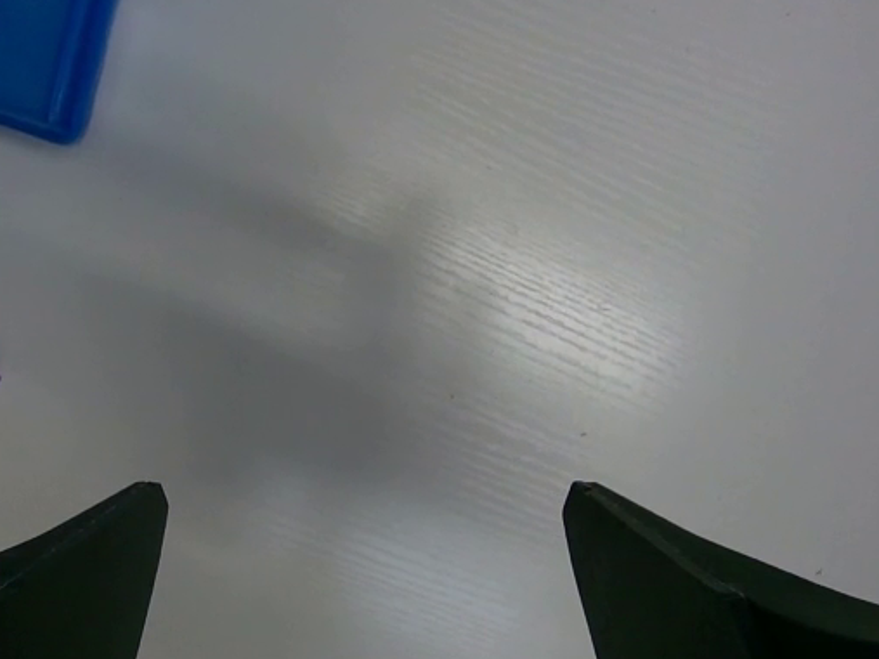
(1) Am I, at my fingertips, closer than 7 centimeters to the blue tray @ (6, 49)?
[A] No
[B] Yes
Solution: [A] No
